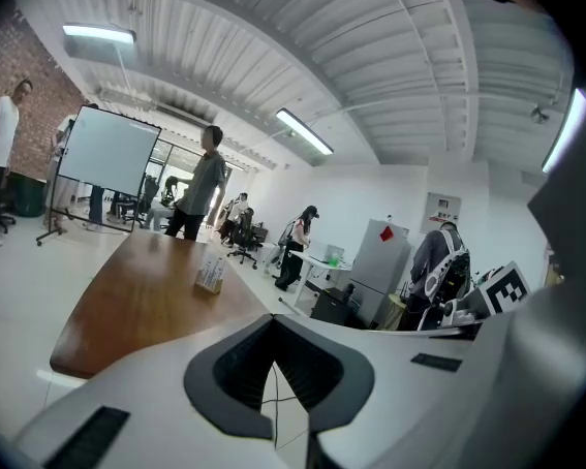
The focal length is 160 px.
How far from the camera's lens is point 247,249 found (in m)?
3.724

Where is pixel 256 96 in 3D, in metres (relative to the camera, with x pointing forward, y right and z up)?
(2.096, -0.556, 2.355)

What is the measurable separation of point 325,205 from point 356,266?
190.3 centimetres

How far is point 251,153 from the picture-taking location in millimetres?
4651

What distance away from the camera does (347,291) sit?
1779 mm

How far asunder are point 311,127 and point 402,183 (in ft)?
6.539

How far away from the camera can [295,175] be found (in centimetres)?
451.0

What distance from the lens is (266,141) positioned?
3.671m

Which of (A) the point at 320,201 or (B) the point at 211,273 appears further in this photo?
(A) the point at 320,201

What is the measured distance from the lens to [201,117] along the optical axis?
9.552 ft

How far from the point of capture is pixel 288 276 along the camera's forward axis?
2.594 m

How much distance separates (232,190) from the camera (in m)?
5.322

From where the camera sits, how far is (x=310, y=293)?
2.976 metres

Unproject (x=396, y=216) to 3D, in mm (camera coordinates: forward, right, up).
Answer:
(2572, 1852, 319)

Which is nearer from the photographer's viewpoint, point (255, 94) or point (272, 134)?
point (255, 94)

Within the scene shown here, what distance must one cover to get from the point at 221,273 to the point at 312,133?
2474 millimetres

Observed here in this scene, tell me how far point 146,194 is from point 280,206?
3519 mm

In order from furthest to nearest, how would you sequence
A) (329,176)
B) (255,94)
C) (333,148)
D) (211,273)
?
(329,176)
(333,148)
(255,94)
(211,273)

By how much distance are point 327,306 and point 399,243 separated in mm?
1204

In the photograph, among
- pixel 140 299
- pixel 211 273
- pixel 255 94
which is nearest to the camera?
pixel 140 299

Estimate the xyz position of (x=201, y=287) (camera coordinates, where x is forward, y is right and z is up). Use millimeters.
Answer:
(532, -356, -211)

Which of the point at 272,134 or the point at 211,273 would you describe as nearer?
the point at 211,273

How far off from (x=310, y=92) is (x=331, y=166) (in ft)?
6.854
